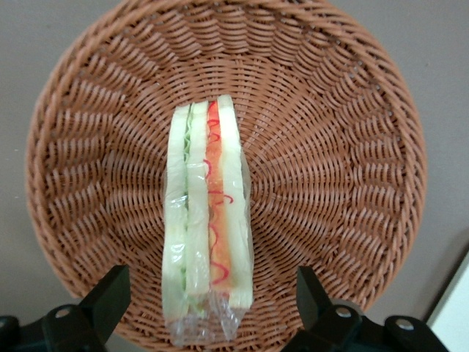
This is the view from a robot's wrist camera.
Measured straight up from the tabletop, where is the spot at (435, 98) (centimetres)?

approximately 0.0 centimetres

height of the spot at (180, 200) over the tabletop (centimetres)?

approximately 9.8 centimetres

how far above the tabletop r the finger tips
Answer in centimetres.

approximately 10.7 centimetres

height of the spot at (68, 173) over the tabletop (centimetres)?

approximately 3.7 centimetres

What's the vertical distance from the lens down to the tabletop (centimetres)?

approximately 25.7 centimetres

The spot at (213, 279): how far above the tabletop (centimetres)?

approximately 12.2 centimetres

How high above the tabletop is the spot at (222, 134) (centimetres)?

approximately 7.7 centimetres

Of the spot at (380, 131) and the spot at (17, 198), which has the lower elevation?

the spot at (17, 198)

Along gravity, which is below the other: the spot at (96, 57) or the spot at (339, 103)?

the spot at (339, 103)

